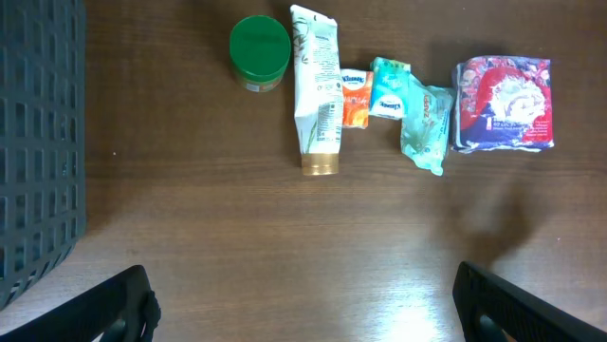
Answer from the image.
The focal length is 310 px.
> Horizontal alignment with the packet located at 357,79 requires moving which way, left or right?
right
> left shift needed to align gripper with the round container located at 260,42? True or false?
true
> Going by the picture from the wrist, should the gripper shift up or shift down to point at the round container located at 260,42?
up
